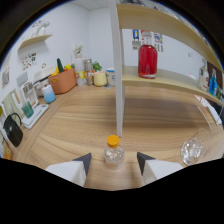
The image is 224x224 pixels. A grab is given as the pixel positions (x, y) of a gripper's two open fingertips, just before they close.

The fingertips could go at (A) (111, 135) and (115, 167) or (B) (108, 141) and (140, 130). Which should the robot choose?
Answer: A

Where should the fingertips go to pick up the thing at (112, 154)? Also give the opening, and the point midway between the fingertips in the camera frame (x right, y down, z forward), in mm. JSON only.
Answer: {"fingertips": [[98, 149], [131, 149]], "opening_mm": 58, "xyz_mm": [5, 64, 139]}

